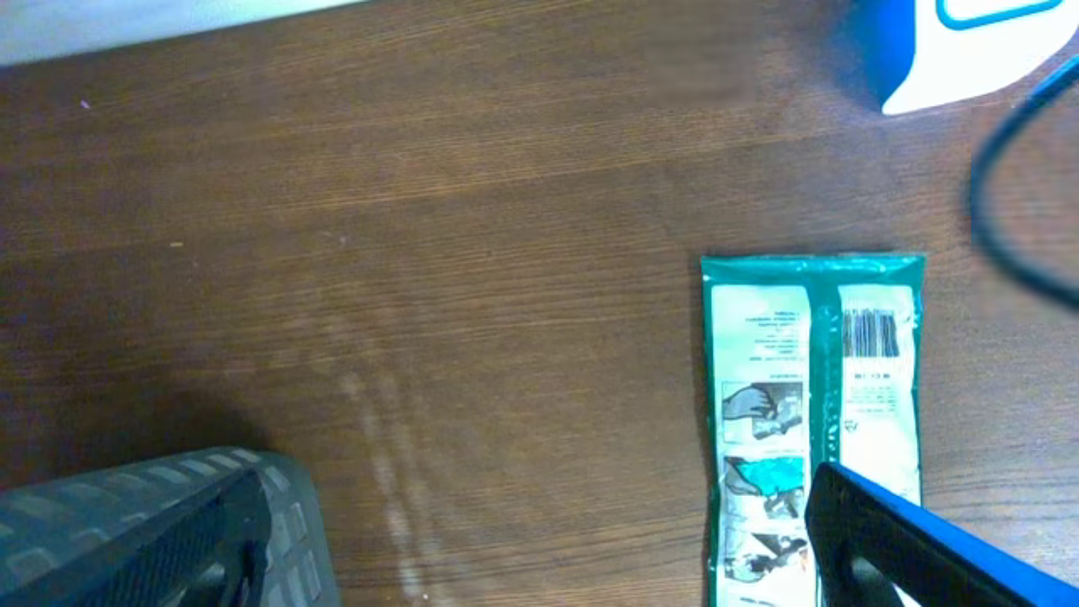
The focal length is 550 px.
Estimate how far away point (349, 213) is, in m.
0.39
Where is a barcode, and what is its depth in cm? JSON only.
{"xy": [870, 343], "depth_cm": 34.6}
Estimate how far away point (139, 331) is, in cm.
39.9
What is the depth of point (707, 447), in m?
0.37
